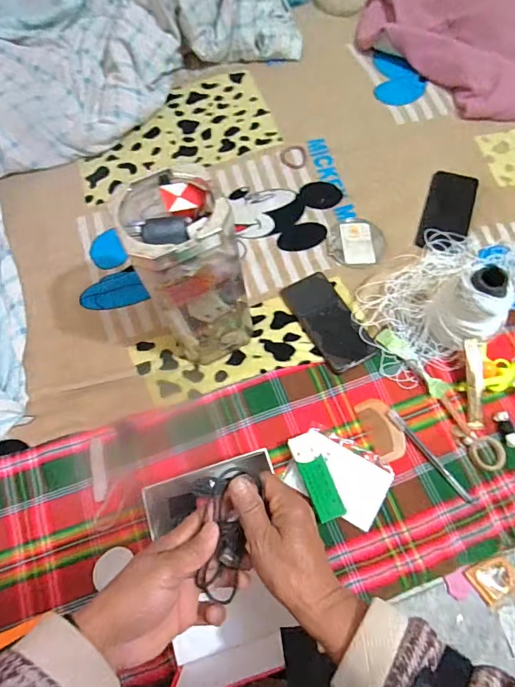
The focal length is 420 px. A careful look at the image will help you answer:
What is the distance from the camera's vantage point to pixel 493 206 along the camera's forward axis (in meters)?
0.717

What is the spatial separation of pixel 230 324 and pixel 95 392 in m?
0.226

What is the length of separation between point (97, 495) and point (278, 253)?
1.467 ft

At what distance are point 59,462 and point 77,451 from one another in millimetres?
27

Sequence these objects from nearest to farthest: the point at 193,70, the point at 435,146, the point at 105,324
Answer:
the point at 105,324
the point at 435,146
the point at 193,70

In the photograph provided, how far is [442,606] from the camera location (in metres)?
1.077

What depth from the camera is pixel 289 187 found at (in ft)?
2.425

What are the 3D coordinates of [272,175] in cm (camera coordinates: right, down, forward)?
(2.6, -29.6, 74.6)

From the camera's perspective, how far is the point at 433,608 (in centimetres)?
107.7

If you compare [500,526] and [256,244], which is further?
[256,244]

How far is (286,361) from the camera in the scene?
0.613 m

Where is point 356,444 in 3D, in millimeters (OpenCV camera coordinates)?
(133, 137, 573)

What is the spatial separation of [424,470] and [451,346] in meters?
0.177

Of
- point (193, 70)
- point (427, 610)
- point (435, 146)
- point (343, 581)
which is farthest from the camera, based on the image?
point (427, 610)

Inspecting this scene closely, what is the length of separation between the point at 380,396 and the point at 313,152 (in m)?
0.458

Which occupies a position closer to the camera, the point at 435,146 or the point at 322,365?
the point at 322,365

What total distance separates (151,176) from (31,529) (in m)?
0.469

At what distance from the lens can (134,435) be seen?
579mm

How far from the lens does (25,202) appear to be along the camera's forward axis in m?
0.728

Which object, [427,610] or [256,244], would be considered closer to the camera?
[256,244]

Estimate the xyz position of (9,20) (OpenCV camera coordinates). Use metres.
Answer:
(-0.476, -0.620, 0.815)

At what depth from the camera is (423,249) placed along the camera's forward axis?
682 mm

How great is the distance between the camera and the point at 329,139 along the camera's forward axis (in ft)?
2.560
